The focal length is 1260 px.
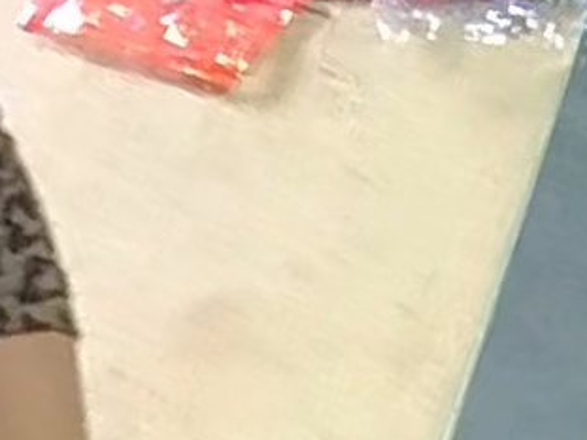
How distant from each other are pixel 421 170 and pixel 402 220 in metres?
0.047

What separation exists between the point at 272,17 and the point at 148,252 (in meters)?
0.244

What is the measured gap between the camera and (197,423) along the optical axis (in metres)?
0.748

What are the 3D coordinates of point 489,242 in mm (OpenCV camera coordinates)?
(130, 15, 830)

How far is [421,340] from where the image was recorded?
780 mm

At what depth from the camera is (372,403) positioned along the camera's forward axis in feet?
2.459

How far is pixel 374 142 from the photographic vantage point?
2.923 ft

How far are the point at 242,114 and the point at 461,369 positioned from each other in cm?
25.5

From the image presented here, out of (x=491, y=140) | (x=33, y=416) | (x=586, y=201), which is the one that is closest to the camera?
(x=33, y=416)

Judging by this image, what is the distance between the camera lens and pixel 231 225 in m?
0.838

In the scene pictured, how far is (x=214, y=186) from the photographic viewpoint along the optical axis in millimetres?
859

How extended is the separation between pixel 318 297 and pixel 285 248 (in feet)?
0.145

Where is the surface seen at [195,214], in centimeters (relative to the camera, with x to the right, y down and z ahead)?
(-6.5, -0.4, 84.4)

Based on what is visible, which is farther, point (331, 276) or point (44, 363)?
point (331, 276)

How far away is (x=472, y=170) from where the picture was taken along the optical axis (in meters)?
0.867

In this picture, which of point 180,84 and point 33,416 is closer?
point 33,416

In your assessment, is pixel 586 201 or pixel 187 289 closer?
pixel 187 289

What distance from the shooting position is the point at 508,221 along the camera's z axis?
2.755ft

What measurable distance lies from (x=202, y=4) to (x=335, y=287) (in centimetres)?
29.5

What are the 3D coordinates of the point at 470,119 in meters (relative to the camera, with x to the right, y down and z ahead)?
(0.128, -0.072, 0.901)

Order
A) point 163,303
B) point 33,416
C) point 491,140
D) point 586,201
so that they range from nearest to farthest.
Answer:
point 33,416 < point 163,303 < point 491,140 < point 586,201

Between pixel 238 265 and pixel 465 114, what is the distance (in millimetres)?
208

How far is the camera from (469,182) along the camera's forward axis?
86.2 centimetres
